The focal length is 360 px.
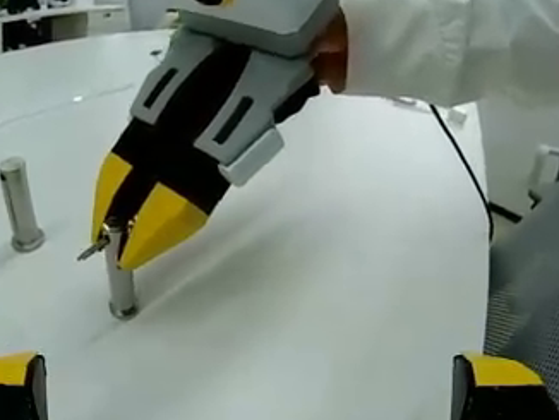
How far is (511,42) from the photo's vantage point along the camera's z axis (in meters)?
0.196

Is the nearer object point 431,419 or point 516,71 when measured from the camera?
point 431,419

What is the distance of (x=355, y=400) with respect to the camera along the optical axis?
0.177 m

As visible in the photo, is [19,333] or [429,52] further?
[429,52]

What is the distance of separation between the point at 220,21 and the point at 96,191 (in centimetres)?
10.8

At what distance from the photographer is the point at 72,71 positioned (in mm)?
606

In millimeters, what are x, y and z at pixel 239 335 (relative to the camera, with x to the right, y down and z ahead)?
(-22, 73, 201)

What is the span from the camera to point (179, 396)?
0.159m

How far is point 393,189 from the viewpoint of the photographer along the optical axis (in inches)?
15.67

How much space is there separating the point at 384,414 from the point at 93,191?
0.282 meters

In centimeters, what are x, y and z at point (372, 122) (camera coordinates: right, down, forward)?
(16.5, -15.1, 60.5)

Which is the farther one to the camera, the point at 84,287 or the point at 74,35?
the point at 74,35

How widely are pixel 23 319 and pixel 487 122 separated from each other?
8.115 feet

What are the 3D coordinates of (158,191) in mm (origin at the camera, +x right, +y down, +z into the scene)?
(-55, -9, 160)

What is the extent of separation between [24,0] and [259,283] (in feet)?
12.548

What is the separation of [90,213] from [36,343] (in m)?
0.129

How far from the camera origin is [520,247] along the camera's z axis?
0.303 metres

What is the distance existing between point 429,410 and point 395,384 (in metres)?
0.028

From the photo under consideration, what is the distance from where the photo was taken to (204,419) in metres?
0.152

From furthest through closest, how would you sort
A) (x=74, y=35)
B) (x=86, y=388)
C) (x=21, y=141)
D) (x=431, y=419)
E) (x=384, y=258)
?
(x=74, y=35)
(x=21, y=141)
(x=384, y=258)
(x=431, y=419)
(x=86, y=388)

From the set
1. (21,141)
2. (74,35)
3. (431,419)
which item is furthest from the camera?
(74,35)

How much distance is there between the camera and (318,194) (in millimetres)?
354

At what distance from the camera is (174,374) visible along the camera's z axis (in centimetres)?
16.9
